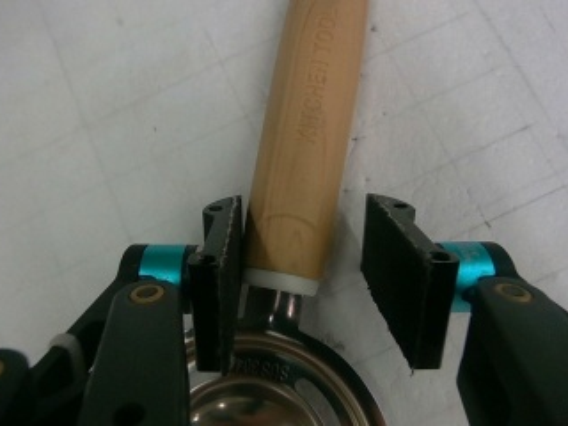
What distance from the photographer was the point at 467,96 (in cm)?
11.3

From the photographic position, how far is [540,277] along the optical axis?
10.5 cm

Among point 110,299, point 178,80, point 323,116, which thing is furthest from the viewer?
point 178,80

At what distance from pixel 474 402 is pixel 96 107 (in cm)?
12.3

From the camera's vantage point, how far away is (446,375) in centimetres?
10.2

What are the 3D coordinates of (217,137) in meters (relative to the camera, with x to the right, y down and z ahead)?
(-0.020, -0.023, 0.114)

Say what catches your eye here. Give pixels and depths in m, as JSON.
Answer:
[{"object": "wooden handle", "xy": [306, 151], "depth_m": 0.093}]

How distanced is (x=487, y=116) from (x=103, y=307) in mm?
109

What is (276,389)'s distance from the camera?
0.083 meters

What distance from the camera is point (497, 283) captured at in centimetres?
6.6

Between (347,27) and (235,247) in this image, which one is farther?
(347,27)

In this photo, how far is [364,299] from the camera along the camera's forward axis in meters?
0.106

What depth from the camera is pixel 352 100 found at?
3.91 inches

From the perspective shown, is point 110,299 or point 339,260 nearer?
point 110,299

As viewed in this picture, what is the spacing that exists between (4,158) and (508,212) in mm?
150

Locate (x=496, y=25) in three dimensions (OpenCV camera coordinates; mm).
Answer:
(62, -55, 115)

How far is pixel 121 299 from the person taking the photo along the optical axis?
61 mm

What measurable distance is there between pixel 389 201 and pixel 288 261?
1.04 inches
